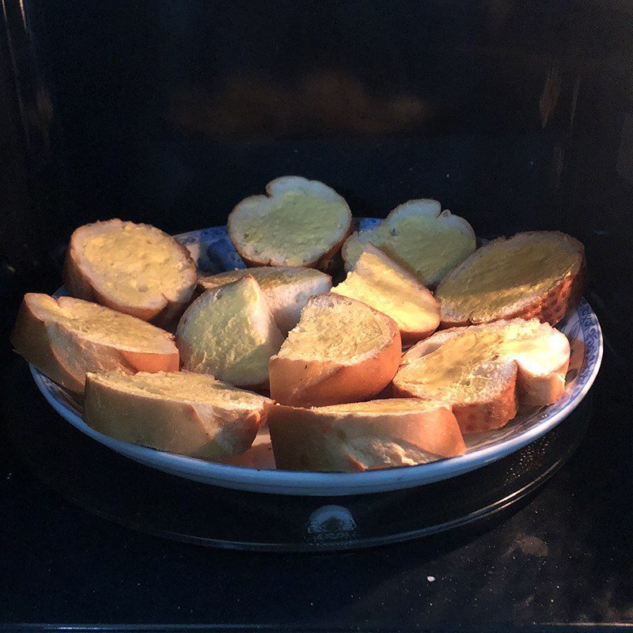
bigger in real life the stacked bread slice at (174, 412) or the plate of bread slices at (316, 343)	the plate of bread slices
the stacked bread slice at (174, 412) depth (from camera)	41.2 cm
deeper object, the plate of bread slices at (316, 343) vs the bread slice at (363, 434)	the plate of bread slices
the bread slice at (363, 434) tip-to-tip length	6.9 cm
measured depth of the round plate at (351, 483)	39.5 cm
